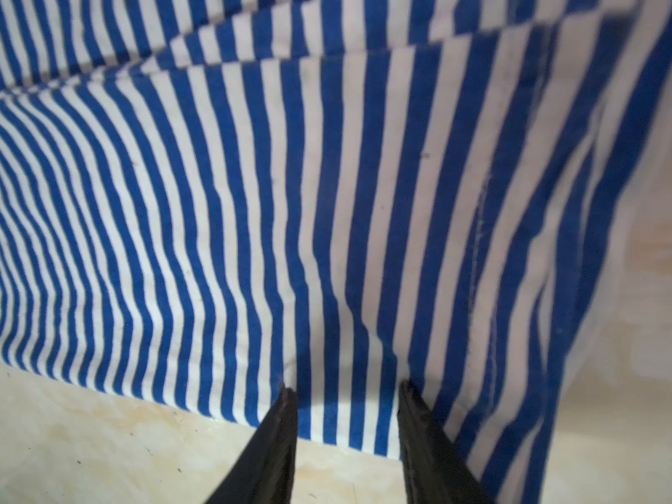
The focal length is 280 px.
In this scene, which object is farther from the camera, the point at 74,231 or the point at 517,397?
the point at 74,231

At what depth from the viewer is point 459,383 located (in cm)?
8.6

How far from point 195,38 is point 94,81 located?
0.04 metres

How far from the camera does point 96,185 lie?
0.338ft

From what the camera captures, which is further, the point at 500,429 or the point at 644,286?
the point at 500,429

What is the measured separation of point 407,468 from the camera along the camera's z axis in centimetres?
8.6

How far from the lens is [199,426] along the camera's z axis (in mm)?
141

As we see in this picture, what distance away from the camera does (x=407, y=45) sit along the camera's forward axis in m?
0.06

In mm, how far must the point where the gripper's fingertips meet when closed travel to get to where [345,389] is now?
5

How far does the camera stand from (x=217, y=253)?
0.10 metres

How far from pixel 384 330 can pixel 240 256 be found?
53 millimetres

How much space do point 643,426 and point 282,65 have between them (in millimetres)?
135

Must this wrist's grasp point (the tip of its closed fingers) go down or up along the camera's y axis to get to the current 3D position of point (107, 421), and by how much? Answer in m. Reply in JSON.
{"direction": "down", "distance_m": 0.040}

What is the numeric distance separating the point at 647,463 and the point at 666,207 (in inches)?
2.85

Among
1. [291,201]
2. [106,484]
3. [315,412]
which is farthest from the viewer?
[106,484]

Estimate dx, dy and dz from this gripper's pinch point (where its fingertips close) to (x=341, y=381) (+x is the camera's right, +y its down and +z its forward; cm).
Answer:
(-0.3, -0.7, 0.2)

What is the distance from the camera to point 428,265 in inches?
3.09

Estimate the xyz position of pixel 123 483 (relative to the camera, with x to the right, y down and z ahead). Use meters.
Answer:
(-0.133, 0.136, 0.188)

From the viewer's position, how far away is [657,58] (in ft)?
0.17

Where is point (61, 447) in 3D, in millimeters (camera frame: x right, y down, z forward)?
(-179, 119, 196)

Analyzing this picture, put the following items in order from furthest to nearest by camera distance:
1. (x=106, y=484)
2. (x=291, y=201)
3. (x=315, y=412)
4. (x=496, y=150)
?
1. (x=106, y=484)
2. (x=315, y=412)
3. (x=291, y=201)
4. (x=496, y=150)

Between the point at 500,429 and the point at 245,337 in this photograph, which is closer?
the point at 500,429

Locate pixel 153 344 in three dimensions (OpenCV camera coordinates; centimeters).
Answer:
(-7.6, 3.6, 12.2)

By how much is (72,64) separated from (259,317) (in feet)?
0.31

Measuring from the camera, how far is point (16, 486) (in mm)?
247

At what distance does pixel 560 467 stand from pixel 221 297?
125mm

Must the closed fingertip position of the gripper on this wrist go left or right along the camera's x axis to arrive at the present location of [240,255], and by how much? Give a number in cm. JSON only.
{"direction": "left", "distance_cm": 3.7}
